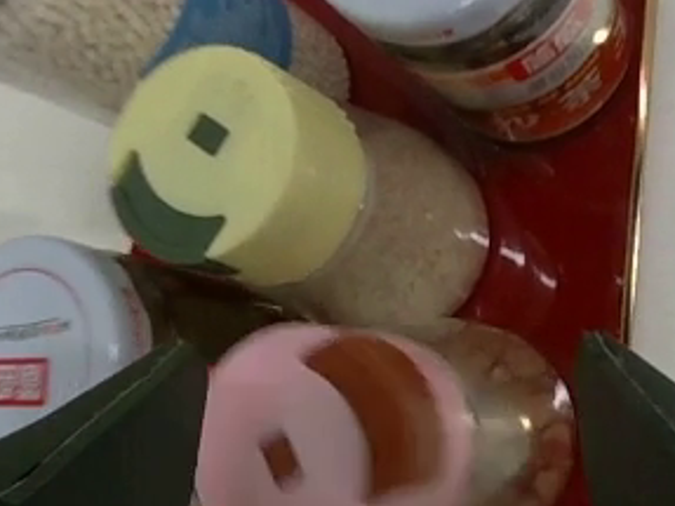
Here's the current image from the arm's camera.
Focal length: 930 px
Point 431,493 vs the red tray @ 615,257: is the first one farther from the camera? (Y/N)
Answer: N
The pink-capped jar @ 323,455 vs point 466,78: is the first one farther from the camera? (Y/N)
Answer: N
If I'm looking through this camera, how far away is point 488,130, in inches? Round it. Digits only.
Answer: 10
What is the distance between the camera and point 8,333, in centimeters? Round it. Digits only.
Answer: 23
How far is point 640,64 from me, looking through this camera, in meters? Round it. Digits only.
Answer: 0.25
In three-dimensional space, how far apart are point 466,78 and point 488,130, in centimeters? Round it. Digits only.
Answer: 5
